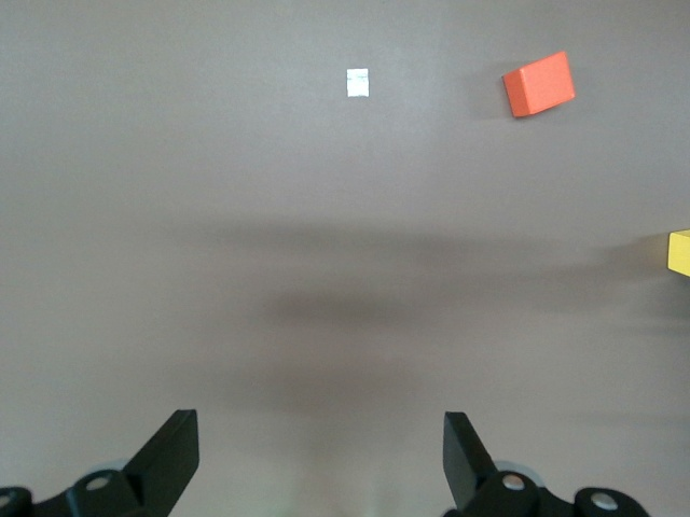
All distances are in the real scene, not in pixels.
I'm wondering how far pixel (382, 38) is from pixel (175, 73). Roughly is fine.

About 0.24 metres

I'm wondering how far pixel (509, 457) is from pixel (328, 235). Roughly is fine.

About 0.42 metres

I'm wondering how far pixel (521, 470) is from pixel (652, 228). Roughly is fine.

About 0.39 metres

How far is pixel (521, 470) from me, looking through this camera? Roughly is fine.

About 0.62 metres

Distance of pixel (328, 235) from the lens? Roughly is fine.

About 0.52 metres

